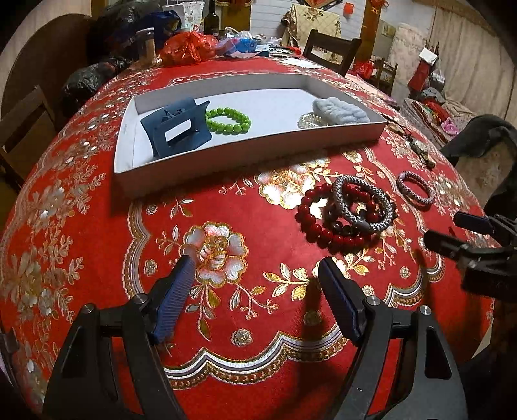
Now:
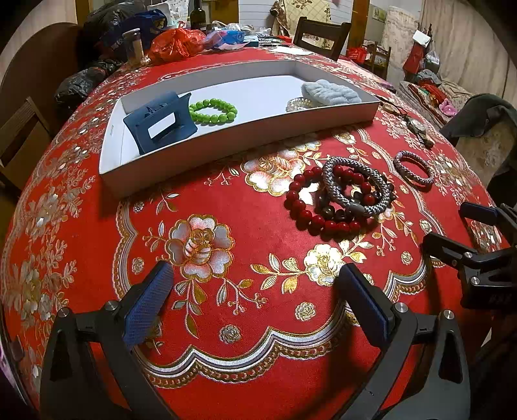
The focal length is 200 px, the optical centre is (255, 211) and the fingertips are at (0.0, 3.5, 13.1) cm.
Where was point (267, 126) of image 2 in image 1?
[281, 140]
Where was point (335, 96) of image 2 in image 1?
[345, 114]
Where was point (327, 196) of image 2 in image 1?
[336, 212]
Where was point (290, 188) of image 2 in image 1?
[301, 202]
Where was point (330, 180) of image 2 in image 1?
[339, 197]
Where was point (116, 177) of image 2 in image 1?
[131, 178]
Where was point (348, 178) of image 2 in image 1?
[355, 195]
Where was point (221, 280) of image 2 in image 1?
[235, 286]
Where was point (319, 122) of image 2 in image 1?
[329, 140]
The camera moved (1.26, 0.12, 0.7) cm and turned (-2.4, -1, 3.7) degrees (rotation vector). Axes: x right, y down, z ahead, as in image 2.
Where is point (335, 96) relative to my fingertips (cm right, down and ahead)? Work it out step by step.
In image 1: (345, 114)
Lens distortion: too large to triangulate
Depth ≈ 19.7 cm
Right of the camera ≈ 9.6 cm
Down from the camera ≈ -13.9 cm
Offset = (right, down, depth) − fingertips = (9.6, -13.9, 19.7) − (0.0, 3.5, 13.1) = (9.6, -17.4, 6.6) cm
Would closing now pinch that exact spot? no
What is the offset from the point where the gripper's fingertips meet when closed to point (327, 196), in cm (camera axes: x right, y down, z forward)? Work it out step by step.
In image 1: (336, 212)
Lens distortion: too large to triangulate
Depth ≈ 14.2 cm
Right of the camera ≈ 5.4 cm
Down from the camera ≈ -1.1 cm
Offset = (right, down, depth) − fingertips = (5.4, -1.1, 14.2) − (0.0, 3.5, 13.1) = (5.4, -4.6, 1.1) cm
Would closing now pinch that exact spot? no
